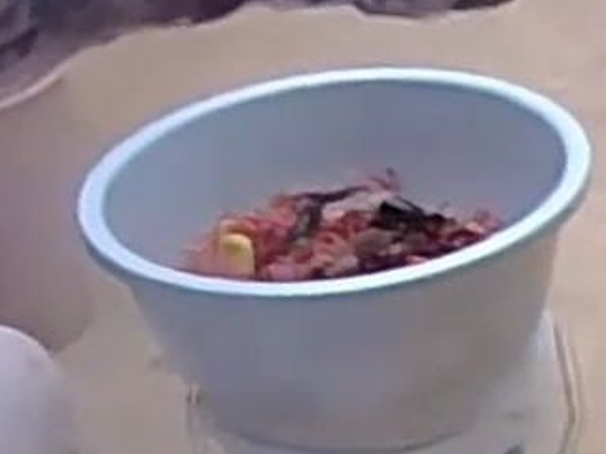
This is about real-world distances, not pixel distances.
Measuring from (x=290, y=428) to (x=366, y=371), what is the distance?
0.09 m

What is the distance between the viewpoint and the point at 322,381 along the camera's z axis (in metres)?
0.89

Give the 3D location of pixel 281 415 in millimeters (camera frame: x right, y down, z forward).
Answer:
(-13, 118, 935)

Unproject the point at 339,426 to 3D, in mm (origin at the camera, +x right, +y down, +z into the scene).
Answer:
(23, 123, 916)

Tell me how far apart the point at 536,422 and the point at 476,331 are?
5.72 inches

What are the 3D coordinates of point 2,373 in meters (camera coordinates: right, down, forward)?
(-0.140, 0.069, 0.712)

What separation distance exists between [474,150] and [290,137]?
0.440ft

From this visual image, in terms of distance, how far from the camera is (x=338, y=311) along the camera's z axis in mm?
844

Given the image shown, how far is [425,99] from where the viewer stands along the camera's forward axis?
1076 mm

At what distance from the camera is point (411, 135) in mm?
1068

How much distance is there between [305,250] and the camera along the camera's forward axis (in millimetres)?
927

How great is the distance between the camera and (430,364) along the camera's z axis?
878 millimetres

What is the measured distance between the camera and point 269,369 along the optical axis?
89.4 cm

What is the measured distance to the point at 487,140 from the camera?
1.05 m

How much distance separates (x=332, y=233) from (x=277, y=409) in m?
0.12

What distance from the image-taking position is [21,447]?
0.70m
